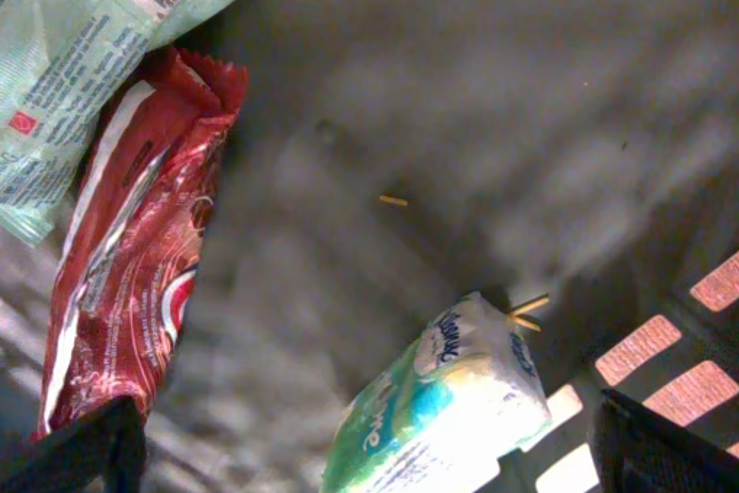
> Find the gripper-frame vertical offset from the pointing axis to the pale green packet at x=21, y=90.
Around 57 mm up, I think.
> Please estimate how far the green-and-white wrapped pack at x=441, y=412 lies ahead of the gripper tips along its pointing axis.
Close to 25 mm.
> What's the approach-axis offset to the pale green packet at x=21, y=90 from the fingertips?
The pale green packet at x=21, y=90: 54 mm.
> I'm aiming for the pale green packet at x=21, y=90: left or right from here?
Left, I think.
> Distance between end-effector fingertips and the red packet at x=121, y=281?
100 mm from the fingertips.
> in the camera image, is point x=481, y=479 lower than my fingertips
Yes.
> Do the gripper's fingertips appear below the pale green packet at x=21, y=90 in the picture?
Yes.
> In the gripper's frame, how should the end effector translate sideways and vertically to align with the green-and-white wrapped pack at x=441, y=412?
Shift 21 mm right and 23 mm down.
